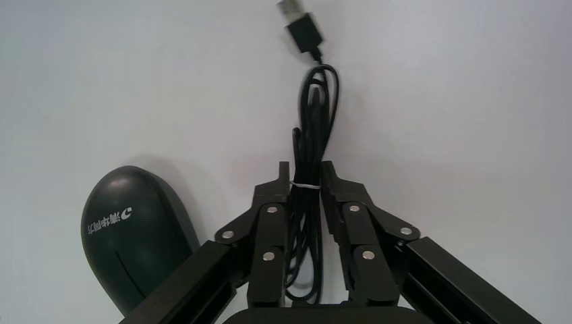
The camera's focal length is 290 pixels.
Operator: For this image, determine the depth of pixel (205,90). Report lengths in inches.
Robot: 8.3
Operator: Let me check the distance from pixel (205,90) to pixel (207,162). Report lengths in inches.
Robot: 2.1
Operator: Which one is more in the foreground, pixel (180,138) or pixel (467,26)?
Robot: pixel (467,26)
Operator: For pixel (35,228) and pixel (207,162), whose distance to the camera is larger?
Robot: pixel (35,228)
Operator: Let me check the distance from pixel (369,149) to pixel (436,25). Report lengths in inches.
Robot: 3.3
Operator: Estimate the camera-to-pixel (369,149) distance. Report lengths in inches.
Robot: 7.2
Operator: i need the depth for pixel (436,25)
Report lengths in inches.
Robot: 6.9
